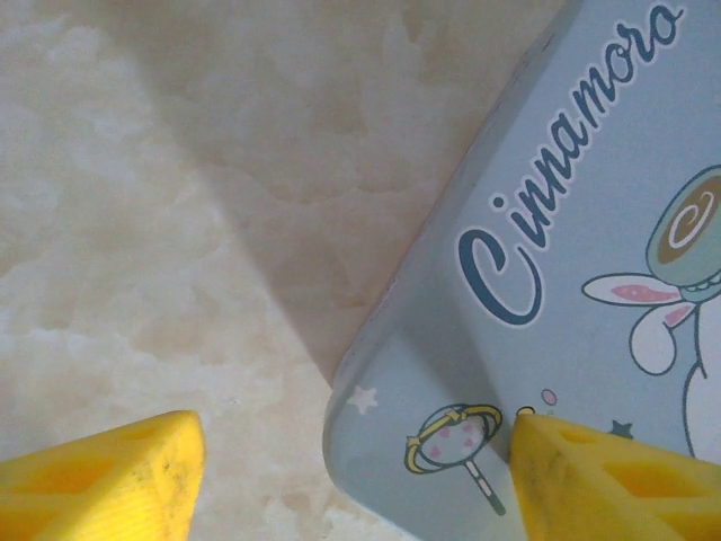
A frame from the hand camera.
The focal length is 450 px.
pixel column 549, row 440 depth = 3.1 inches
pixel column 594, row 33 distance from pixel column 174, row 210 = 5.7 inches
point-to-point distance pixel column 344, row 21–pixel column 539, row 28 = 3.1 inches
